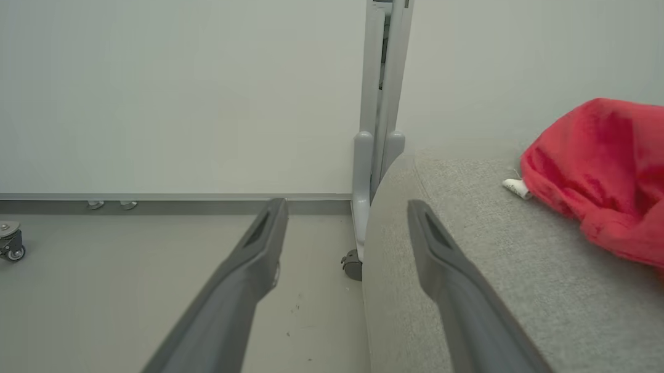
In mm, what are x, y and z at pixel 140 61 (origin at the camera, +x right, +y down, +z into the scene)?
(-351, -230, 544)

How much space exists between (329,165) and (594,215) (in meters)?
0.523

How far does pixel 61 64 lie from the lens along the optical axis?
542 mm

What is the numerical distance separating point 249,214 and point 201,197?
0.396 feet

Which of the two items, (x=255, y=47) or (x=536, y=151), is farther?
(x=255, y=47)

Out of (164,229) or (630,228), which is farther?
(164,229)

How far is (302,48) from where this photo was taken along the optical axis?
1.774 ft

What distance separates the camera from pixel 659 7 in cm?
49.7

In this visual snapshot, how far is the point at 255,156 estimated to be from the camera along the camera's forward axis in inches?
25.81

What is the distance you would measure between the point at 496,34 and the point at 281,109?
41.9 centimetres

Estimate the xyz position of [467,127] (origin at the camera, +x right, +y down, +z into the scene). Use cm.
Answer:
(28.3, -12.3, 62.5)

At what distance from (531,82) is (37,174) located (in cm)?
107.6

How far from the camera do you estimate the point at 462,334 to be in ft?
0.213

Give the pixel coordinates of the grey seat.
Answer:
[496, 281]

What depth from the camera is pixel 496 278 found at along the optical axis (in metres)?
0.191

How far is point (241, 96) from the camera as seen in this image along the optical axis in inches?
23.01

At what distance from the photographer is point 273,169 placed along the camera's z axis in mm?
674

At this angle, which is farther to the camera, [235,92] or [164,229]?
[164,229]
